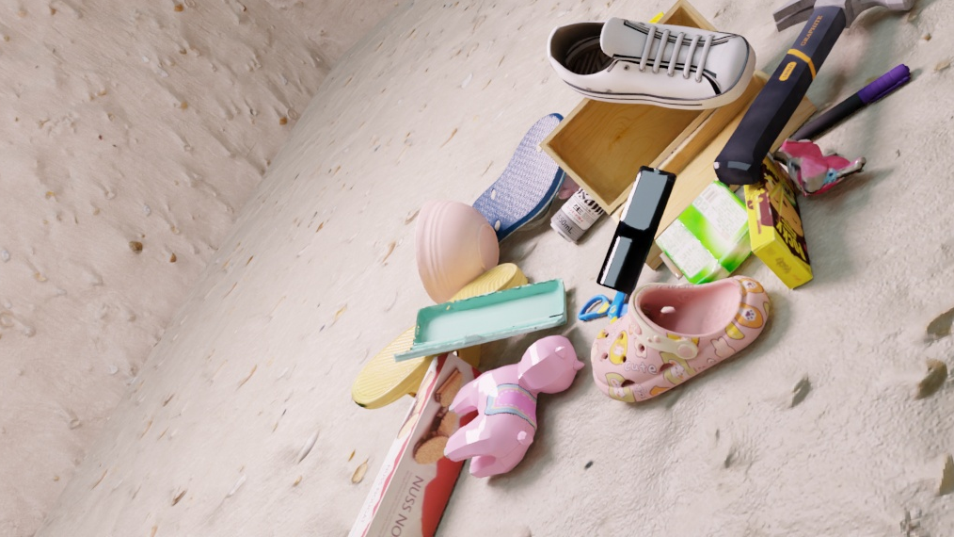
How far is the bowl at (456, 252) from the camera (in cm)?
118.7
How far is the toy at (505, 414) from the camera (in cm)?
90.7
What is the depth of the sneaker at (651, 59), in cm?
95.3
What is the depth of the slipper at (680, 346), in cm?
79.8
